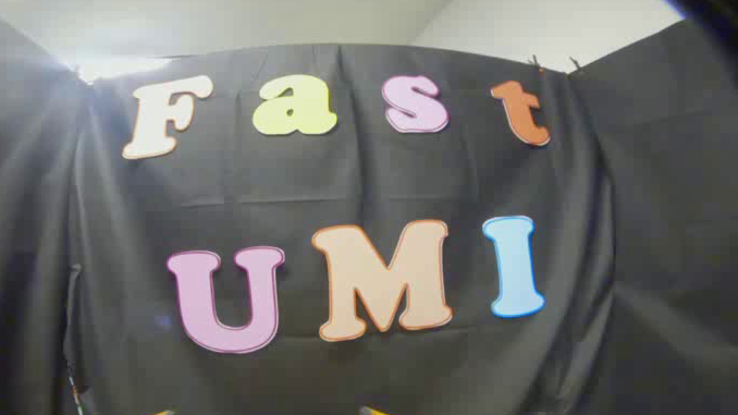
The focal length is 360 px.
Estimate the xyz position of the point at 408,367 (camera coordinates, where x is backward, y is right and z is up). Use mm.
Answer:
(-763, 112, -421)

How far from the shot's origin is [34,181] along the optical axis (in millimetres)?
659

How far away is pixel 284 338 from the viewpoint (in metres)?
0.74

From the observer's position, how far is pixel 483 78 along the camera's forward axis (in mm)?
1150

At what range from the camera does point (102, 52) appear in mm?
1043

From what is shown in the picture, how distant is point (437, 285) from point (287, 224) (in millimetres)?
399

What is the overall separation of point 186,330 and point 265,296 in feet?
0.70

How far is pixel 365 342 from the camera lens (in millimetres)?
767

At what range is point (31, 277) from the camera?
58.9cm

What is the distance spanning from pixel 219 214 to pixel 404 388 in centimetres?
66.5

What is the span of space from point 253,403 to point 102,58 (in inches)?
61.25

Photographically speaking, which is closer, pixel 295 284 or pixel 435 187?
pixel 295 284

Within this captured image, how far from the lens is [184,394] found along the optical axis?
2.117 ft

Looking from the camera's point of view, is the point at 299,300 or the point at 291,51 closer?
the point at 299,300

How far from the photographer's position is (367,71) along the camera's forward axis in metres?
1.06

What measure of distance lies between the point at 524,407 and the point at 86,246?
1.31 metres

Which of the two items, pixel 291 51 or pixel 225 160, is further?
pixel 291 51

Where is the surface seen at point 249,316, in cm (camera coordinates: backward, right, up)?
(-74.4, -26.8, -28.3)

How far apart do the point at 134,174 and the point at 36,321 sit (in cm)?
53.1

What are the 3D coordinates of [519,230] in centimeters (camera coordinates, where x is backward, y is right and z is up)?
(-95.7, 43.2, -5.2)

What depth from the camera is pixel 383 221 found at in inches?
34.90
